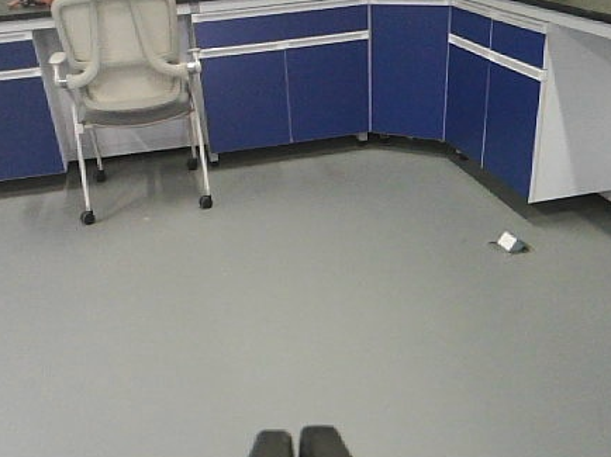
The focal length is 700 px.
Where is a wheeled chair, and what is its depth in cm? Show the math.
Location: (130, 66)
Opposite edges: (72, 110), (199, 92)
Size in pixels = sqrt((199 - 72)^2 + (110 - 92)^2) = 128 px
Actual size: about 48.9 cm
Distance from the camera = focal length * actual size / size in pixels = 700 * 48.9 / 128 = 267.4 cm
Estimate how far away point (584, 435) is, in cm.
150.4
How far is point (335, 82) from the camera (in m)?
3.107
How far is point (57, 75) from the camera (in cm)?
254.9
